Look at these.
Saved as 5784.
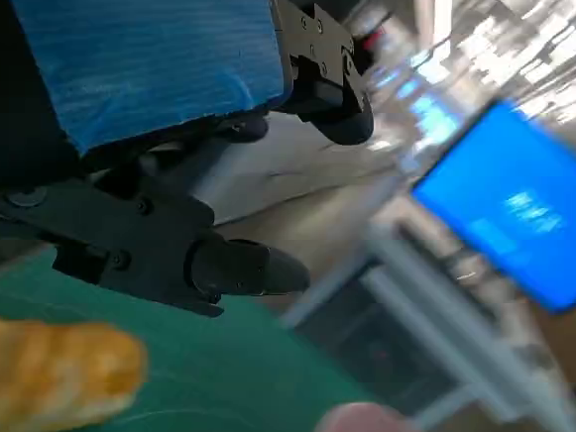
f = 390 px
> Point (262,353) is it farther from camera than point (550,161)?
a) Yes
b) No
b)
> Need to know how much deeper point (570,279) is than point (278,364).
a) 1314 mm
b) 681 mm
b)
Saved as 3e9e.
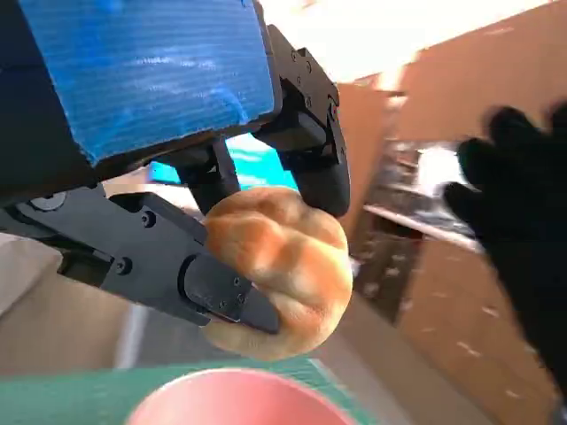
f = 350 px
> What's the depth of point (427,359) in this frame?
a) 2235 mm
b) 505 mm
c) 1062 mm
a)
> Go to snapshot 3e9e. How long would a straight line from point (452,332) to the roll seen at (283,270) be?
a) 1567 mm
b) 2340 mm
b)
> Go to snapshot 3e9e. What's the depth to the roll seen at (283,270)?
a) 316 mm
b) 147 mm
b)
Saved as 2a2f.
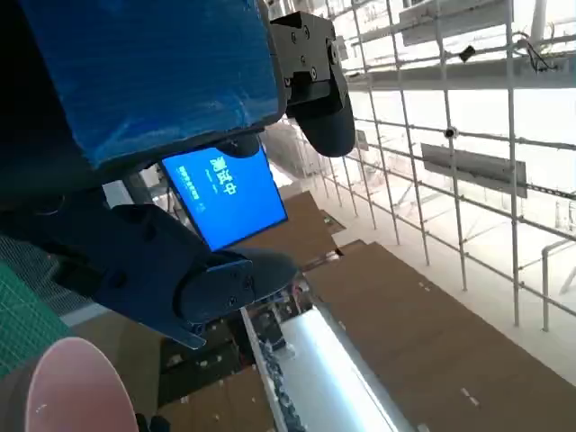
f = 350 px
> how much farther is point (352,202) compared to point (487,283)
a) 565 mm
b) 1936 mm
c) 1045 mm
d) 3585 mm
b)
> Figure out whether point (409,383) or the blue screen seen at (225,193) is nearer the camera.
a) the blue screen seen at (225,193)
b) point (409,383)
a)
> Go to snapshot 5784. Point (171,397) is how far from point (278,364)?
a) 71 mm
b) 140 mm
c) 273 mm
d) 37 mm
b)
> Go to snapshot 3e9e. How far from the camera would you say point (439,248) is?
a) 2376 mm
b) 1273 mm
a)
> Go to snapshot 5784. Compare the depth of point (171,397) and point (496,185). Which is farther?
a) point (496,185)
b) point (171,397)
a)
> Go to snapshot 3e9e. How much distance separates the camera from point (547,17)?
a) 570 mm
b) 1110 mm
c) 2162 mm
c)
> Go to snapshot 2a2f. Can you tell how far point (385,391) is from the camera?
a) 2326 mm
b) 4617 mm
a)
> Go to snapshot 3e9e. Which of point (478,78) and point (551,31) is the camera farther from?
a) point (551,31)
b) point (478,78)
b)
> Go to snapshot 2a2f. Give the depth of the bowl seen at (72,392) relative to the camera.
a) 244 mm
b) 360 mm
b)
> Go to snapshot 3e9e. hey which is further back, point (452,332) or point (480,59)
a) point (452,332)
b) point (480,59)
b)
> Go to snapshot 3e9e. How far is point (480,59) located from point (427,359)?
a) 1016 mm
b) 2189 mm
b)
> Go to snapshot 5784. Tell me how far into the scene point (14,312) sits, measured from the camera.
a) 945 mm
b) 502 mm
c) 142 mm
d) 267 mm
d)
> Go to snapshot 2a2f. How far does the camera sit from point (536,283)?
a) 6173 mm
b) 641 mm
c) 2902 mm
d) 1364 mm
c)
